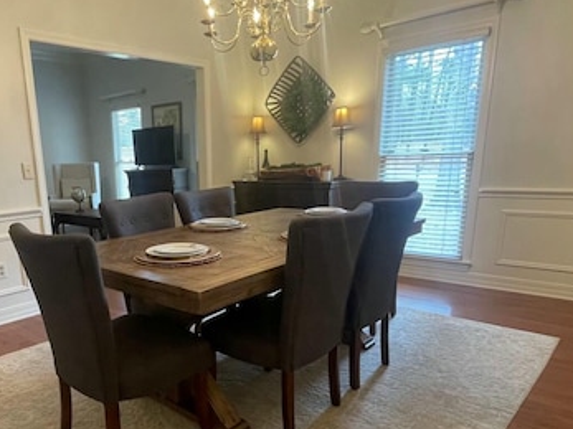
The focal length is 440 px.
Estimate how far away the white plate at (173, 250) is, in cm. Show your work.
Edges: (144, 252), (210, 248)
Actual size ≈ 27.9 cm
Size in pixels = √((210 - 144)² + (252 - 248)²) = 66 px
Depth = focal length · actual size / size in pixels = 440 · 27.9 / 66 = 186.0 cm
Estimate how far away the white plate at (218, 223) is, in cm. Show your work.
Edges: (190, 224), (246, 224)
Actual size ≈ 32.3 cm
Size in pixels = 246 - 190 = 56 px
Depth = focal length · actual size / size in pixels = 440 · 32.3 / 56 = 253.8 cm
